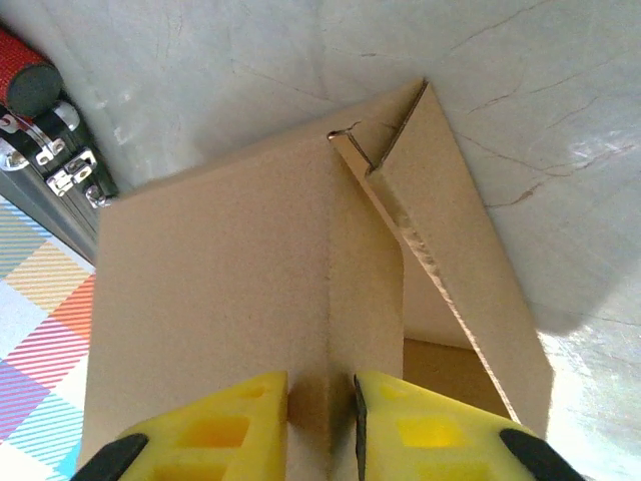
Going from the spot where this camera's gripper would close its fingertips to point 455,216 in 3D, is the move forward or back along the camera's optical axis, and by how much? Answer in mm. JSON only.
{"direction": "forward", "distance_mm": 18}

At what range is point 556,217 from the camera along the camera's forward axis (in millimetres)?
115

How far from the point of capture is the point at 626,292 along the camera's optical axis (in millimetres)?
121

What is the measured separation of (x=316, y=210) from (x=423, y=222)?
26 millimetres

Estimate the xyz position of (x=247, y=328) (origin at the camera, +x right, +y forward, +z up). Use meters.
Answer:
(-0.019, 0.107, -0.024)

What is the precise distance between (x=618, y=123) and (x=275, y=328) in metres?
0.092

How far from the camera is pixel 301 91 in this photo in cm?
13.7

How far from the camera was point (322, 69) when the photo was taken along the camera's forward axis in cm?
12.4

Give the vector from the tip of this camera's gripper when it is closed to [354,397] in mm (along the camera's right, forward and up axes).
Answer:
(8, 1, -2)

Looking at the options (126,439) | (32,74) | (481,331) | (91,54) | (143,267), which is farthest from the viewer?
(32,74)

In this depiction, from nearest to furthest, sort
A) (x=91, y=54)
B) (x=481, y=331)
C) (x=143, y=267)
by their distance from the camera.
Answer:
(x=481, y=331) < (x=143, y=267) < (x=91, y=54)

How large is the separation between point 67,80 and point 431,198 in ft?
0.878

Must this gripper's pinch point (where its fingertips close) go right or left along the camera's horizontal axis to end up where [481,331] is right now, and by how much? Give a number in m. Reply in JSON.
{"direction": "right", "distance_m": 0.050}

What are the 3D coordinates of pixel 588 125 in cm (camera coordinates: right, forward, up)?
(6.3, 9.0, 2.7)

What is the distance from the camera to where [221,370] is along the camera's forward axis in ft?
0.376

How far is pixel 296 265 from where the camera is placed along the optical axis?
0.097 meters

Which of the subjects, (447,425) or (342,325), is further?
(342,325)

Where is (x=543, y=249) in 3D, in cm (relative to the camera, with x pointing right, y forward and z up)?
(7.4, 12.8, -0.2)

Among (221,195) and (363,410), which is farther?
(221,195)

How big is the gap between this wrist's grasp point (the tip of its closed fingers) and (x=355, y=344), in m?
0.013

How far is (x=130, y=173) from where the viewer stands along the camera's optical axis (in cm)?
33.6

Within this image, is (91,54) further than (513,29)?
Yes

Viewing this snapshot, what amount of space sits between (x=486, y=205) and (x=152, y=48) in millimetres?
153

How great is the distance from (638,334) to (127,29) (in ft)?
0.760

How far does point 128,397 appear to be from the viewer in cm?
16.0

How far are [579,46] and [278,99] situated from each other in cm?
9.7

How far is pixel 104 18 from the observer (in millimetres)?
176
